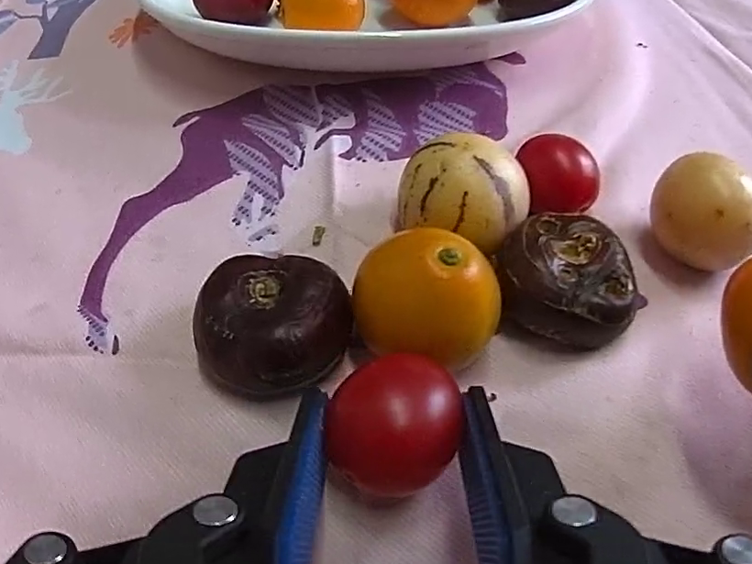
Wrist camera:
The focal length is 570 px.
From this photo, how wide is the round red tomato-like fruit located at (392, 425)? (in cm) 2.7
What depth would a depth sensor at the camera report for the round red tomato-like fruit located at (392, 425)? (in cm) 10.7
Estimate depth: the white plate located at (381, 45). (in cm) 19.8
